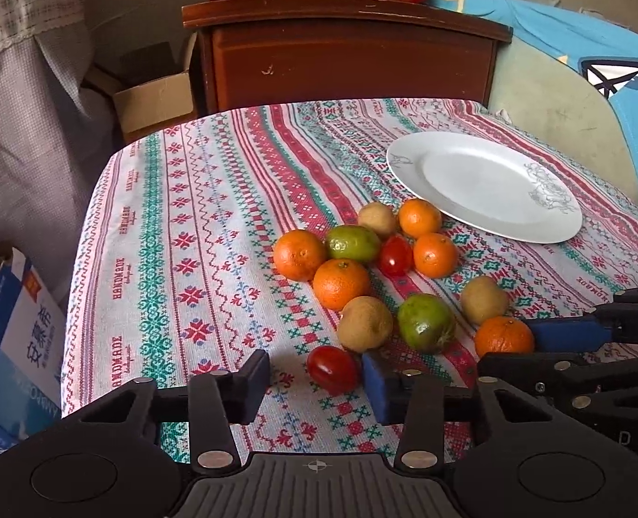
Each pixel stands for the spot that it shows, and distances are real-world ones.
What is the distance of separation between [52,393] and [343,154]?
0.481m

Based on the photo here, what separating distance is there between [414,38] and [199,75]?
1.113ft

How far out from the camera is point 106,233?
0.810ft

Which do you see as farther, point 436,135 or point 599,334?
point 436,135

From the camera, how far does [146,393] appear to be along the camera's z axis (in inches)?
3.21

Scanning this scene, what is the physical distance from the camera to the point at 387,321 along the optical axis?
16.5 centimetres

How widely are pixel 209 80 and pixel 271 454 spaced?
1.387 feet

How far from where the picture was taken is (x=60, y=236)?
41.9cm

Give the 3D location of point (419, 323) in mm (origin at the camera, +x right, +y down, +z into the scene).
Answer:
(49, 31, 163)

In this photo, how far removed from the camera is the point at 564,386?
0.100 m

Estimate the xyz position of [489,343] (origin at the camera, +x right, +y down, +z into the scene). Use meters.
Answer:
(0.085, 0.042, 0.155)

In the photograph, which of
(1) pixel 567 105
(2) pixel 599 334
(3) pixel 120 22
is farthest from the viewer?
(3) pixel 120 22

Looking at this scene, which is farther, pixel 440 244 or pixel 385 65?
pixel 385 65

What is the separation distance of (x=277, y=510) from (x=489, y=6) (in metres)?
0.698

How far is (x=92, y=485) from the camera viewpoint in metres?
0.043

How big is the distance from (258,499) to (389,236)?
0.207 meters

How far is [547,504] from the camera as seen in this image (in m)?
0.039

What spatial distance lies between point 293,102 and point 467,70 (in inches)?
11.44

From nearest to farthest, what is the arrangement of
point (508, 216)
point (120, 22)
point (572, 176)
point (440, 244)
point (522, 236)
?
1. point (440, 244)
2. point (522, 236)
3. point (508, 216)
4. point (572, 176)
5. point (120, 22)

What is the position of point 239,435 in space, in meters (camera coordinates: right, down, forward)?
(-0.035, 0.077, 0.137)

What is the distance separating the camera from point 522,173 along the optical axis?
0.335 m

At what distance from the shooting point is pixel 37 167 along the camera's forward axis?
35.2 cm

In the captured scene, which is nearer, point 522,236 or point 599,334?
point 599,334
